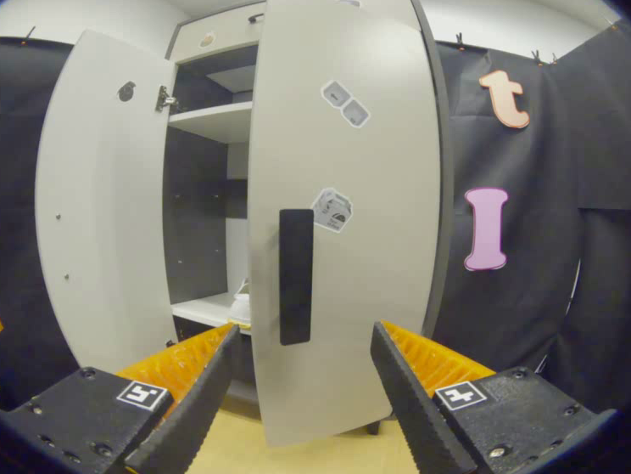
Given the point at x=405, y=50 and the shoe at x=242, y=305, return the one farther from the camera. It would be the shoe at x=242, y=305.
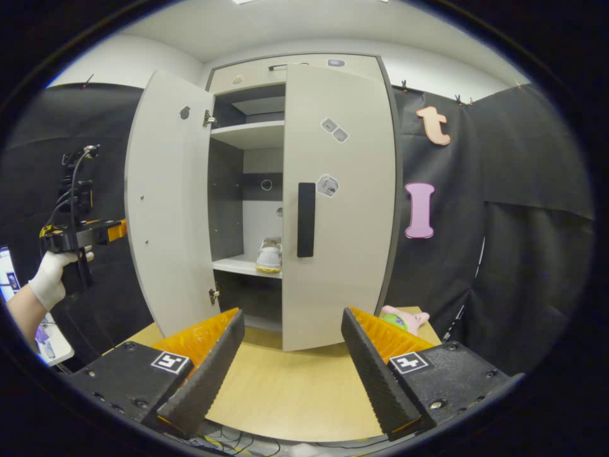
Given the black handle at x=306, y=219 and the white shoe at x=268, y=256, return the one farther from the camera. It would be the white shoe.
